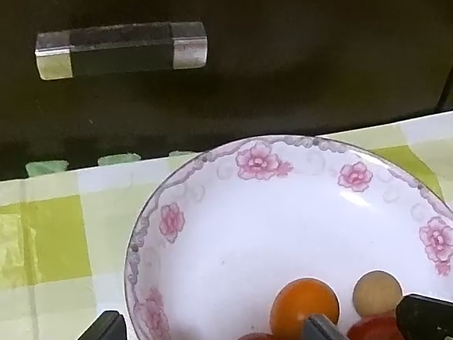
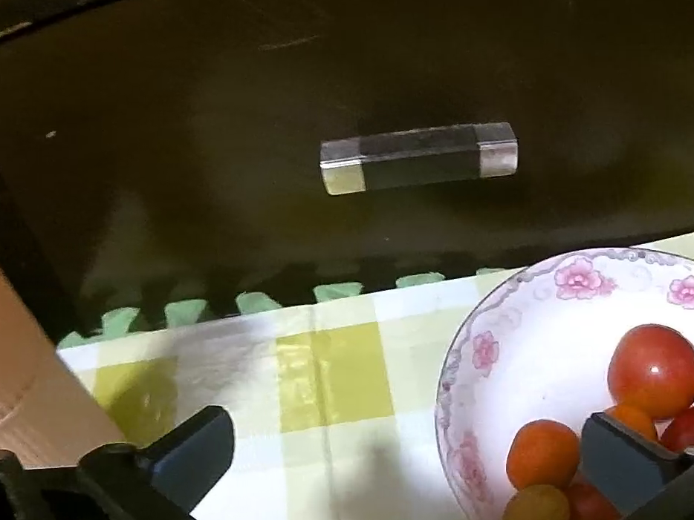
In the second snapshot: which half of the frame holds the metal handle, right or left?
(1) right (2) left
(1)
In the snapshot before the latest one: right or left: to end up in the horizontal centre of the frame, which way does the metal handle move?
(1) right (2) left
(1)
